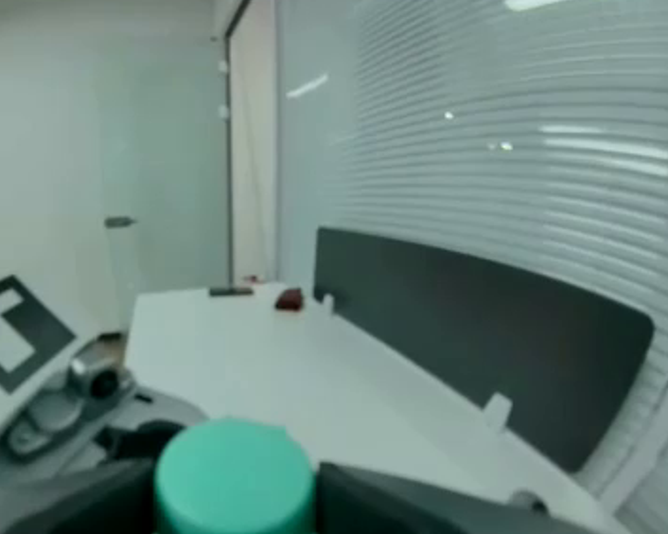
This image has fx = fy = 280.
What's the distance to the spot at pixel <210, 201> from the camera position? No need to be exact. approx. 6 ft
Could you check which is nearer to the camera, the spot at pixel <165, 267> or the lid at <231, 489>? the lid at <231, 489>
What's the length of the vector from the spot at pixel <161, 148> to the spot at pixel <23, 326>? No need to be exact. approx. 7 ft
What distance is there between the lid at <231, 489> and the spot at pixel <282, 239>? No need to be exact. approx. 4 ft
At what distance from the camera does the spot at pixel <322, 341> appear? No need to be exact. approx. 2 ft
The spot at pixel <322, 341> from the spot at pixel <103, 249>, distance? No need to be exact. approx. 6 ft
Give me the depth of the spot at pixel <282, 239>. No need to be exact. approx. 4 ft
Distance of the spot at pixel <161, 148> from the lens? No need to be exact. approx. 6 ft
